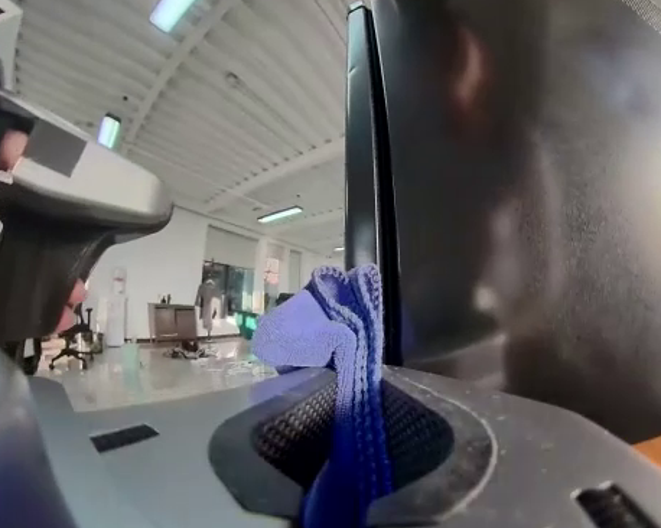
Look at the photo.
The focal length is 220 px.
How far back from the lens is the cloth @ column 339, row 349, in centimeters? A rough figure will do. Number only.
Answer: 10
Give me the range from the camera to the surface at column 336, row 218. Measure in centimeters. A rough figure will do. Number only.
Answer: 517
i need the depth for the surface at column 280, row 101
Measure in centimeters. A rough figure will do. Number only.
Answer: 205
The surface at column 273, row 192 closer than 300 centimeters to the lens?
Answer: nope
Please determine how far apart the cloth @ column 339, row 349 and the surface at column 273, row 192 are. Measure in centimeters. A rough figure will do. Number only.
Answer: 432
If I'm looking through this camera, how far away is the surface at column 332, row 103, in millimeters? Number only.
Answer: 2062
